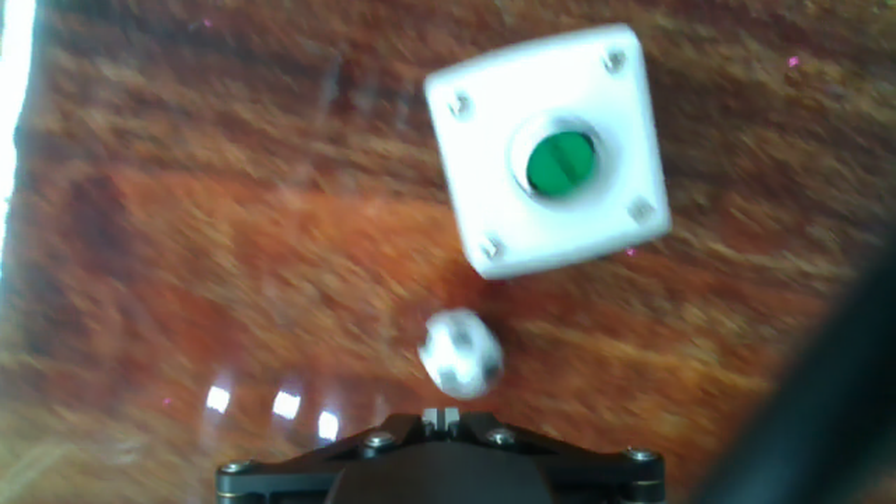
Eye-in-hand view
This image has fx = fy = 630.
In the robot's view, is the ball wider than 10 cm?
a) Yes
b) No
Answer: b
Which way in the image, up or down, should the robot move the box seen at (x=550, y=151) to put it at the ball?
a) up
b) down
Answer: b
